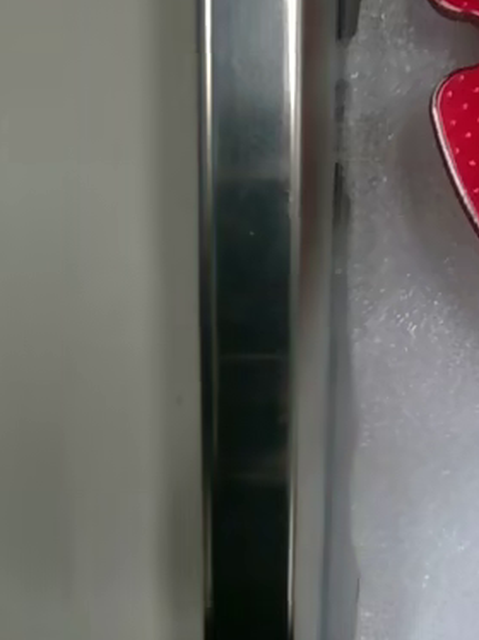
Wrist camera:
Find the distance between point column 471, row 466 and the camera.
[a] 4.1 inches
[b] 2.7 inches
a

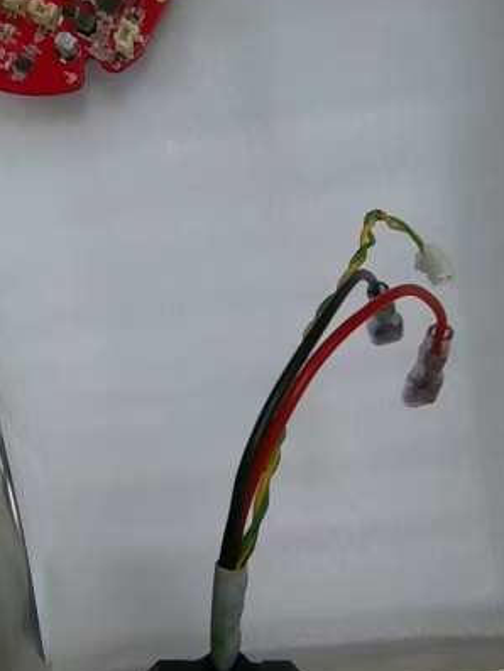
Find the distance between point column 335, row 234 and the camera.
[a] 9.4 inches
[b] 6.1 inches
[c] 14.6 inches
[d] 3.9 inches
a

